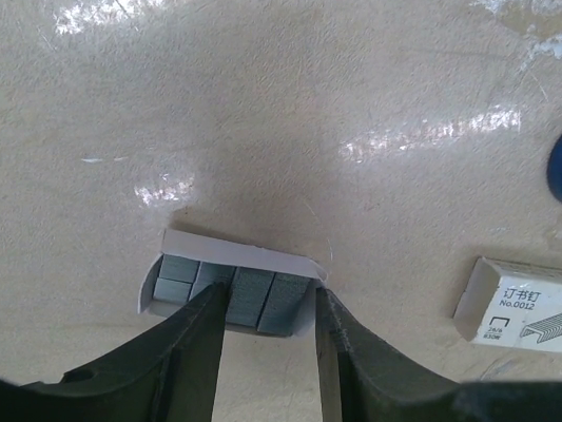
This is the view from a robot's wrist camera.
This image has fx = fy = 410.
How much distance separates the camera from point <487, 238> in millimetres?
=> 151 millimeters.
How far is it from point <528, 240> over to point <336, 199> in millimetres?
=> 75 millimeters.
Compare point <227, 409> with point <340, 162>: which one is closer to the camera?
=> Point <340, 162>.
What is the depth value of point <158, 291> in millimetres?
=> 150 millimeters.
